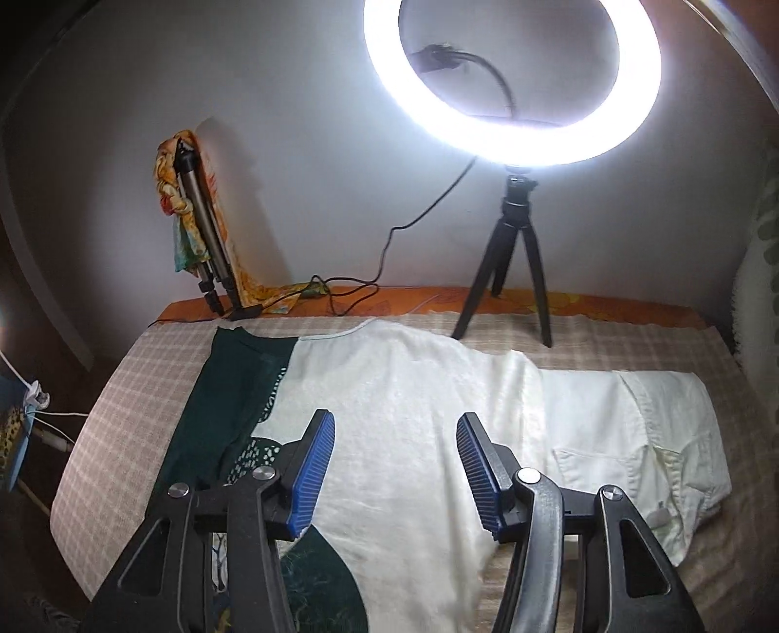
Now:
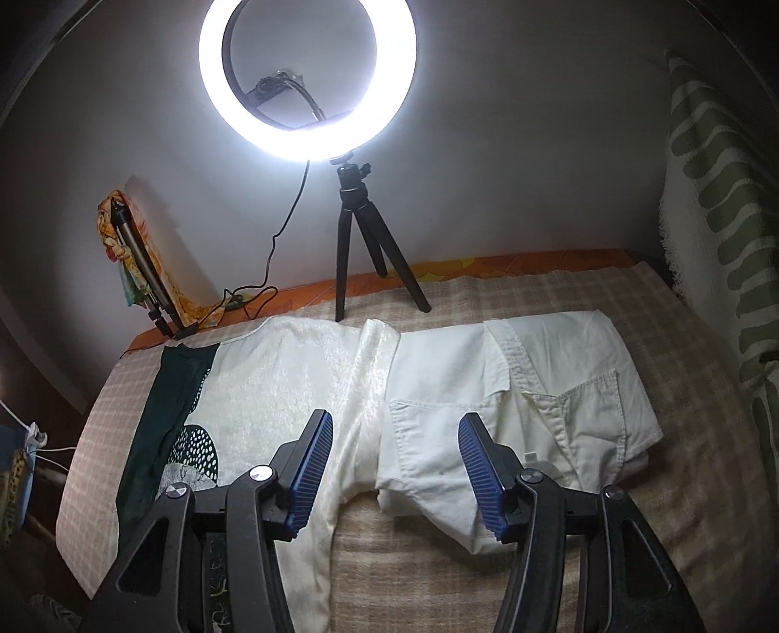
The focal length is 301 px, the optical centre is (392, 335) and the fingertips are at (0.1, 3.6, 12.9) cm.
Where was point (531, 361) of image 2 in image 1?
[658, 418]
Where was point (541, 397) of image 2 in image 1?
[669, 452]
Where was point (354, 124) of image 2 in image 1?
[557, 141]
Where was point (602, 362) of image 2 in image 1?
[701, 423]
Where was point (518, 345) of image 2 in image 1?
[649, 402]
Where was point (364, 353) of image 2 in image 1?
[510, 389]
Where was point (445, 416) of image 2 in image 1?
[602, 467]
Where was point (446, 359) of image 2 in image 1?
[594, 407]
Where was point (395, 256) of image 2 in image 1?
[539, 285]
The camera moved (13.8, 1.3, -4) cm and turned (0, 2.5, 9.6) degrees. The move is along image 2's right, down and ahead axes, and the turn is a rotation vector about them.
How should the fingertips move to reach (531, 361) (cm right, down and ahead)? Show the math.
In image 1: (658, 418)
Lens distortion: too large to triangulate
Estimated depth ≈ 24.6 cm
Right of the camera ≈ 12.3 cm
Down from the camera ≈ 2.3 cm
From the fingertips = (right, down, depth) − fingertips = (12.3, 2.3, 24.6) − (0.1, 3.6, 12.9) = (12.2, -1.3, 11.7) cm
Between the fingers? no
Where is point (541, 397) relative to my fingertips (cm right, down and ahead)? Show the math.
In image 1: (669, 452)
Lens distortion: too large to triangulate
Estimated depth ≈ 22.5 cm
Right of the camera ≈ 12.4 cm
Down from the camera ≈ 5.1 cm
From the fingertips = (right, down, depth) − fingertips = (12.4, 5.1, 22.5) − (0.1, 3.6, 12.9) = (12.3, 1.5, 9.6) cm
Between the fingers? no
